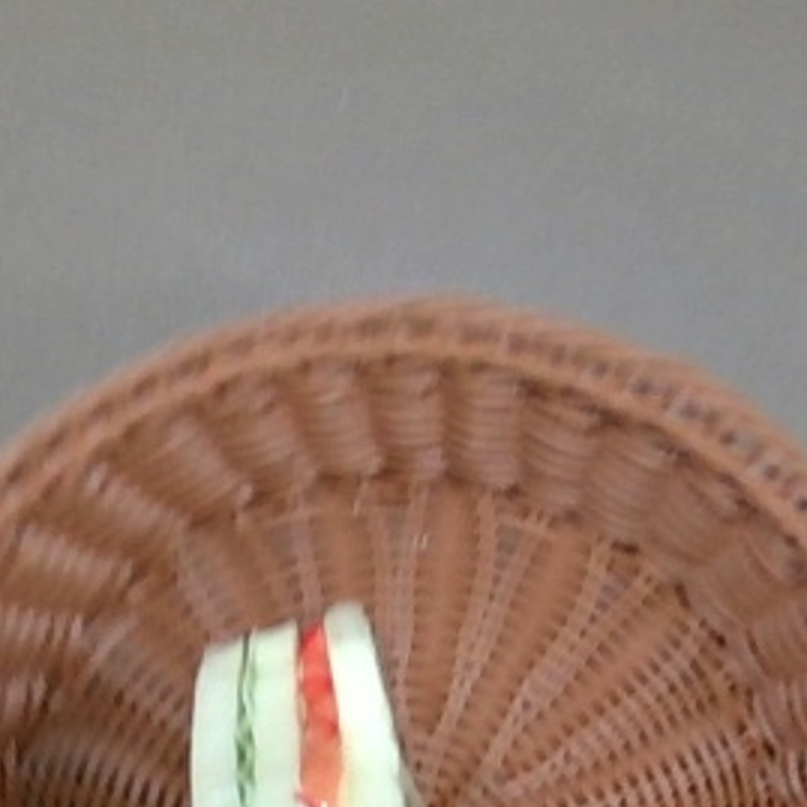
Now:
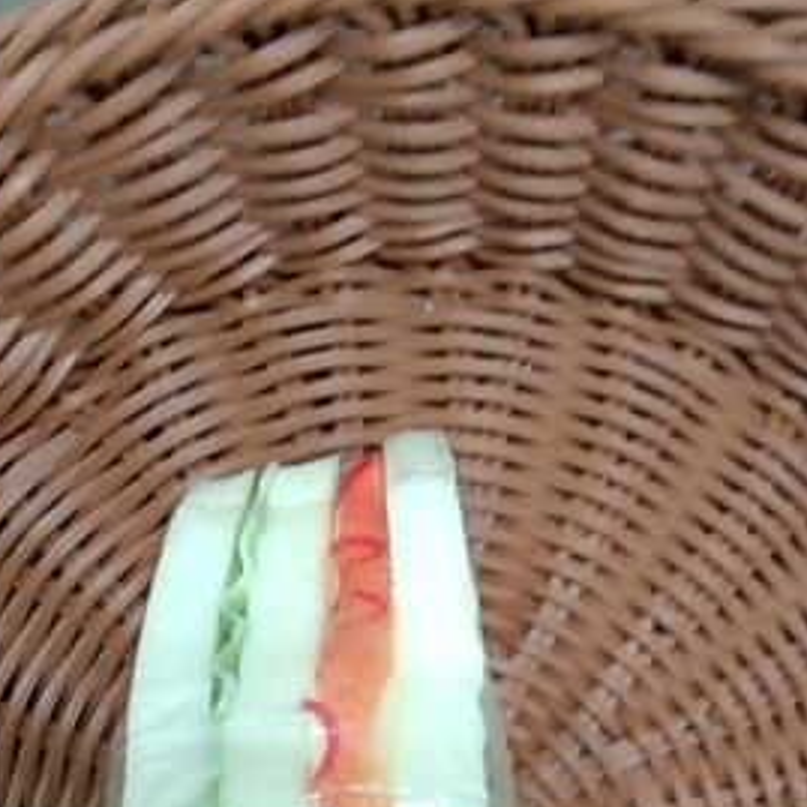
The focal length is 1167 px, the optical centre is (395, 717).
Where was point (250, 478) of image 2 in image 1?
[242, 645]
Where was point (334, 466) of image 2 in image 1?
[295, 632]
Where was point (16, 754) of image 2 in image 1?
out of view
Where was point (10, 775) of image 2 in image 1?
out of view
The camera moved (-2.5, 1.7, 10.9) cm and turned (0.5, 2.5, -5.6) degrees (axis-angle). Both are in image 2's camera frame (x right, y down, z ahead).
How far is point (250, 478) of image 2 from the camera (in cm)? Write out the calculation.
Same point in image 1: (242, 645)
Lens distortion: small
Without the rotation = (242, 645) rotated by (-0.5, -2.5, 5.6) degrees = (197, 638)
Shift in y = 638 - 478 = 160 px
Pixels from centre = 638 - 717 = -79 px
Depth = (focal length * move down - pixels from centre * move ahead) / shift = (1167 * 1.7 - (-79) * 10.9) / 160 = (1983.9 - (-861.1)) / 160 = 2845 / 160 = 17.8 cm
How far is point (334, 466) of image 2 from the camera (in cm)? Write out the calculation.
Same point in image 1: (295, 632)
Lens distortion: small
Without the rotation = (295, 632) rotated by (-0.5, -2.5, 5.6) degrees = (252, 630)
Shift in y = 630 - 466 = 164 px
Pixels from centre = 630 - 717 = -87 px
Depth = (focal length * move down - pixels from centre * move ahead) / shift = (1167 * 1.7 - (-87) * 10.9) / 164 = (1983.9 - (-948.3)) / 164 = 2932.2 / 164 = 17.9 cm
